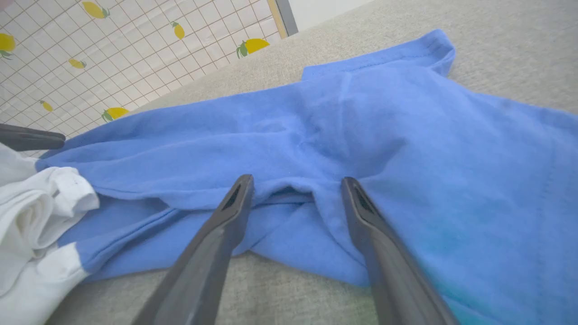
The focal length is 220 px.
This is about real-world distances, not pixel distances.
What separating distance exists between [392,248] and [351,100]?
0.247 ft

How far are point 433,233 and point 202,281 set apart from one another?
0.075 m

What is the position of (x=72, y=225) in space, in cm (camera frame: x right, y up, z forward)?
(-14.8, -4.3, 14.6)

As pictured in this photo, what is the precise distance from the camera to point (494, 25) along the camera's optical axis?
6.07 inches

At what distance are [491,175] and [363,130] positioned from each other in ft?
0.169

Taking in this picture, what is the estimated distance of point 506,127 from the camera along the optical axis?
0.093m

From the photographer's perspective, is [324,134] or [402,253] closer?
[402,253]

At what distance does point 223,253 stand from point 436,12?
0.250m

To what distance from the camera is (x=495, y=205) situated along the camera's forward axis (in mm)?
78

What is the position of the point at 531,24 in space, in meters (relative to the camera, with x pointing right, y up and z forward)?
(0.166, 0.095, 0.142)

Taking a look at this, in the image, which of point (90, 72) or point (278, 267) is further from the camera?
point (90, 72)

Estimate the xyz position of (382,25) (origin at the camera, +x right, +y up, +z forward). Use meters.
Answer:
(0.086, 0.126, 0.203)

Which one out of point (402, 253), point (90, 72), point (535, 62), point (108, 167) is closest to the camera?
point (402, 253)

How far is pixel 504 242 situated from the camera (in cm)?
7.2

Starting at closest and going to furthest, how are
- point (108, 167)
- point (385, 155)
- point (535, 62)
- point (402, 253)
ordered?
1. point (402, 253)
2. point (385, 155)
3. point (535, 62)
4. point (108, 167)

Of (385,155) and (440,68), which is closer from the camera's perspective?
(385,155)

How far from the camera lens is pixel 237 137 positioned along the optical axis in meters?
0.135

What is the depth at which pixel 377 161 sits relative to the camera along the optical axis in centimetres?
9.8

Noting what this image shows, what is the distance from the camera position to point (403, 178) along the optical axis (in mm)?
84

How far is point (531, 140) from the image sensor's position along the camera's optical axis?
3.41 inches

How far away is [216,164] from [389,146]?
0.312 feet

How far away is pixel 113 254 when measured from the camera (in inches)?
4.89

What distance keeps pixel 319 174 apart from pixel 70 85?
3.346 ft
